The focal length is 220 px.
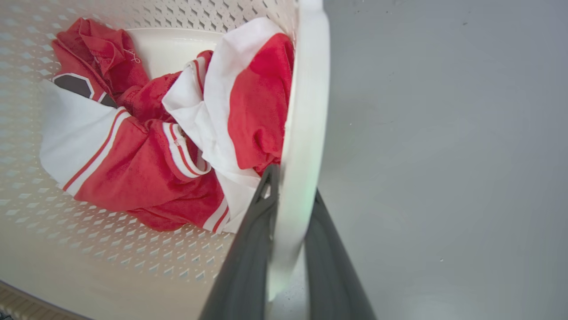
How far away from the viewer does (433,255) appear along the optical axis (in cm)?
24.3

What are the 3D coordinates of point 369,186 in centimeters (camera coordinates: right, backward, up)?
(9.7, -24.4, -3.3)

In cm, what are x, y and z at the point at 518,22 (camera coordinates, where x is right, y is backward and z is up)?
(22.1, -18.8, 12.7)

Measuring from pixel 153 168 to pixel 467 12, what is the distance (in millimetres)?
318

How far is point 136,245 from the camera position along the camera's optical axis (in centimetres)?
18.7

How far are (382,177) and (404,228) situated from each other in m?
0.064

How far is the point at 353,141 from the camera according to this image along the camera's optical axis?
0.782 feet

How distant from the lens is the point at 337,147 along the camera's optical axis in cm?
24.3

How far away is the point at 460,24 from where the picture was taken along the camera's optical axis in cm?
19.9

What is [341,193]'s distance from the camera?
0.250m

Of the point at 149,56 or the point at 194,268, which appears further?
the point at 149,56

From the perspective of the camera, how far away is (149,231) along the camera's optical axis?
0.662 ft

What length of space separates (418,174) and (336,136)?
9.5 cm

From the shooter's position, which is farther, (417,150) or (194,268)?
(417,150)

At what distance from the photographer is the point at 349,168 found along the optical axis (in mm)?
245

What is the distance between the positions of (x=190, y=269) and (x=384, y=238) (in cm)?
20.7

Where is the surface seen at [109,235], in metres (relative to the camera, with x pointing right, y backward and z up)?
(-0.155, -0.192, -0.070)

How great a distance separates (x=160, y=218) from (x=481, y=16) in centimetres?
35.6

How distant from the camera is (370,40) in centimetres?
21.6

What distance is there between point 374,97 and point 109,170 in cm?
26.3
